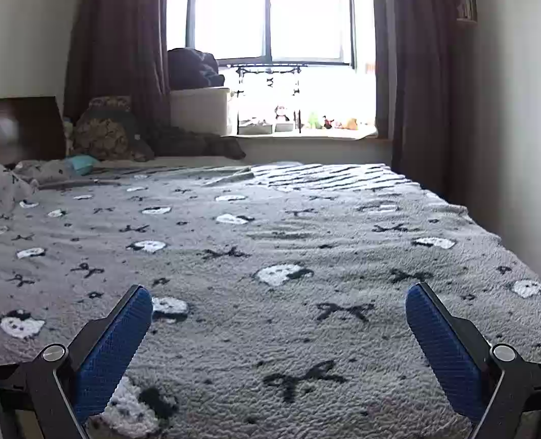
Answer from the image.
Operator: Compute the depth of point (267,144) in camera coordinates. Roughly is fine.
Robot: 6 feet
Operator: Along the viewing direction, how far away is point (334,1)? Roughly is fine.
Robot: 7 feet
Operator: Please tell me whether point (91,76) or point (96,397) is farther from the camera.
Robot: point (91,76)
